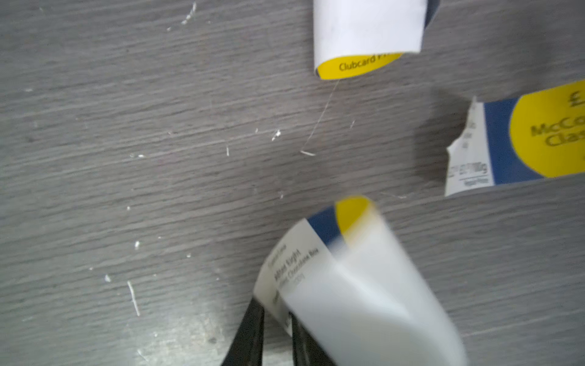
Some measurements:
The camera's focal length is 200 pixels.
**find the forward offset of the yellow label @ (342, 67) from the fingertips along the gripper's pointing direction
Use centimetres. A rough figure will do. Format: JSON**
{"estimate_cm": 4}

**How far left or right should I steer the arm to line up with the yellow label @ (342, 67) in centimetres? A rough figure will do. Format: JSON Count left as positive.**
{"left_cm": -3}

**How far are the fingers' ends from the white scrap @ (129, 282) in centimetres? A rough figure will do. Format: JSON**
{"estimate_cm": 7}

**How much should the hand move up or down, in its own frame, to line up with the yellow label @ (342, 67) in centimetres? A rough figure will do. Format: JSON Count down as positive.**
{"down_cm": -9}

